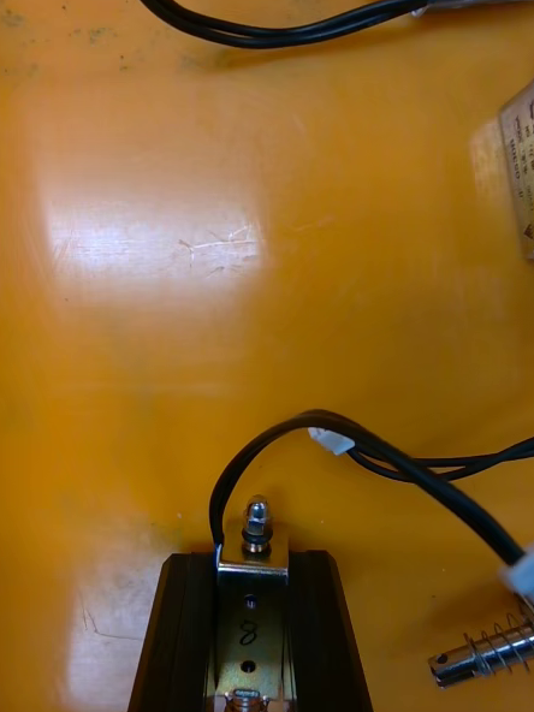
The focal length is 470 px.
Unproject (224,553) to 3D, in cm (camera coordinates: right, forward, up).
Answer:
(-0.8, 9.3, -3.8)

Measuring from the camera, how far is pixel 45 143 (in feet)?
0.303

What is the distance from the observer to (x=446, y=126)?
8.9 cm

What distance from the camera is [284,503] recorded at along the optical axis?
0.102m

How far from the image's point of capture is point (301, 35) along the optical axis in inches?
3.35

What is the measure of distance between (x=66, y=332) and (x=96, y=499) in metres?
0.037

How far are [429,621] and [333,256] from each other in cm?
8.1

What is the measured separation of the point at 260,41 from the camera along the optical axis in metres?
0.085

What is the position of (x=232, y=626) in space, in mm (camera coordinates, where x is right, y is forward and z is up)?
(-7, 90, -51)

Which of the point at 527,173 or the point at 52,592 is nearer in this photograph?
the point at 527,173

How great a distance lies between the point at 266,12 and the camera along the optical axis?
8.7cm

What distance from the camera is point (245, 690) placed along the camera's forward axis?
0.092 metres

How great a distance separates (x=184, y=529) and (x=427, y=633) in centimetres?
5.8

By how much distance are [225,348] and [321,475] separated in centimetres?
3.4

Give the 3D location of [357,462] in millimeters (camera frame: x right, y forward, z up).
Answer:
(18, 96, -21)

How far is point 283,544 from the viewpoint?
96mm

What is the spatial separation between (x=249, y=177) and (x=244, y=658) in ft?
0.305

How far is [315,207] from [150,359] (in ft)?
0.149

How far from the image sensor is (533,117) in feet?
0.258
